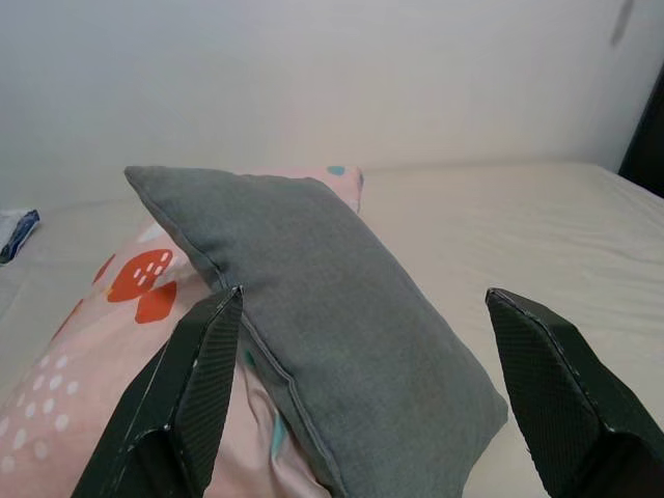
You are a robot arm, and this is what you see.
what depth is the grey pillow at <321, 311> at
34.1 centimeters
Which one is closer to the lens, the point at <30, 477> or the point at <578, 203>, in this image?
the point at <30, 477>
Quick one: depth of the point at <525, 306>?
9.6 centimeters
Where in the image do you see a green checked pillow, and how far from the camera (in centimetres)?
not in the image
